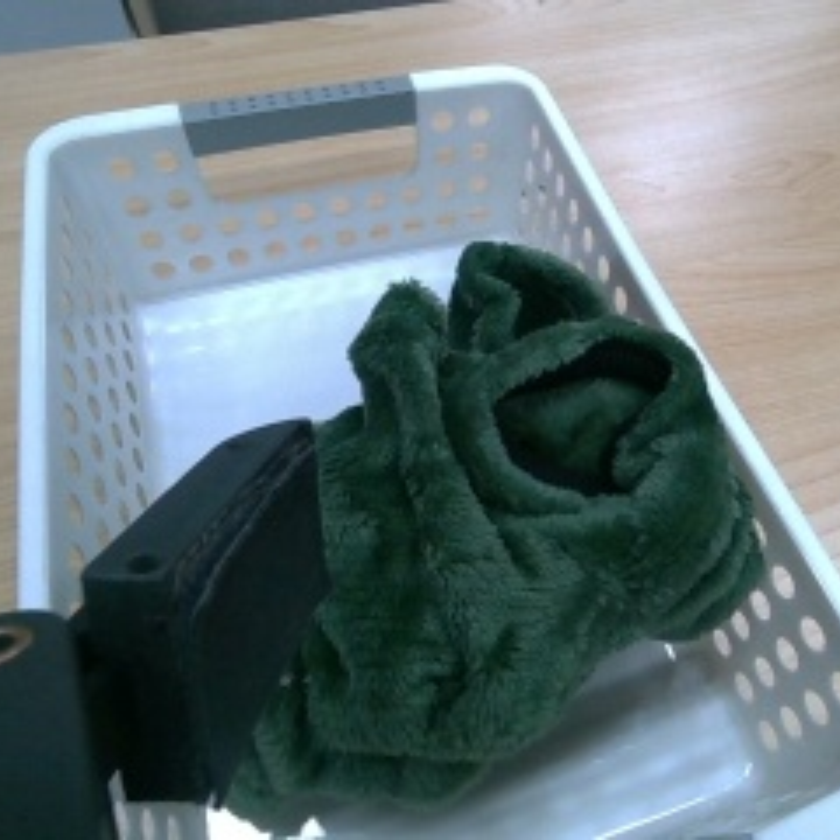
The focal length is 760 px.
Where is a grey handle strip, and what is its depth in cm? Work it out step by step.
Pixel: (236, 124)
Edges: (186, 130), (415, 100)
Span in pixels = √((415 − 186)² + (130 − 100)²) = 231 px
Physical span ≈ 7.8 cm
Depth = focal length × physical span / span in pixels = 760 × 7.8 / 231 = 25.7 cm
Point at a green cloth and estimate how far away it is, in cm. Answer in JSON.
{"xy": [540, 533], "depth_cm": 16.0}
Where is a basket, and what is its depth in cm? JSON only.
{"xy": [743, 733], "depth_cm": 22.2}
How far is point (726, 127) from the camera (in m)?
0.394
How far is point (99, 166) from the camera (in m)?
0.249
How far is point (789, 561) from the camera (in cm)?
18.5
